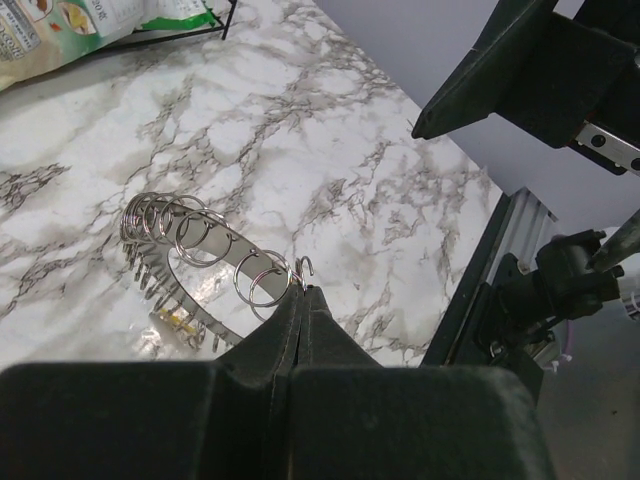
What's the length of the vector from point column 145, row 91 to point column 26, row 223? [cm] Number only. 19.6
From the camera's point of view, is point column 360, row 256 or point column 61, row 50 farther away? point column 360, row 256
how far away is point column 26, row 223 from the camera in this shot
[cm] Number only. 30.3
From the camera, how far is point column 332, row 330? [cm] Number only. 9.8
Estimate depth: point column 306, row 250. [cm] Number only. 42.8
